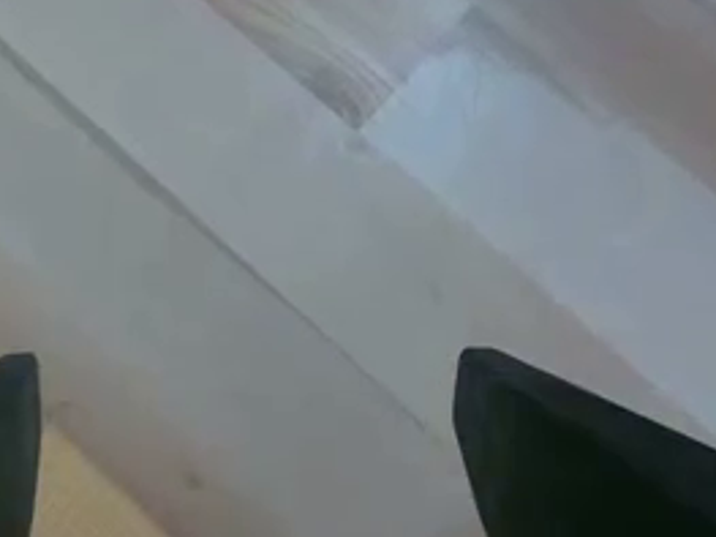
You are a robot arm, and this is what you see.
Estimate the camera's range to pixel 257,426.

about 8.8 in

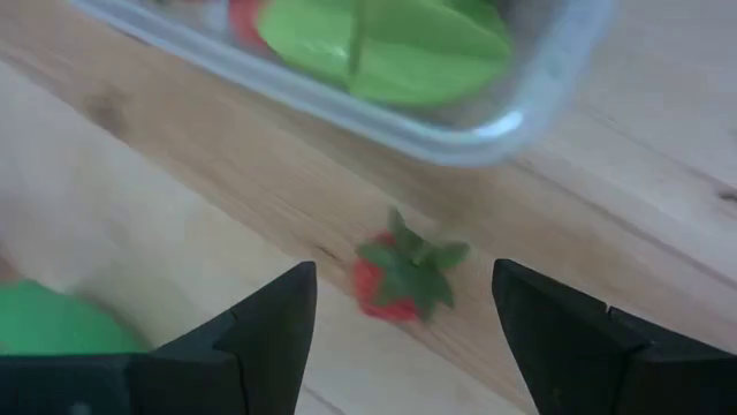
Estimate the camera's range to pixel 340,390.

about 6.1 in

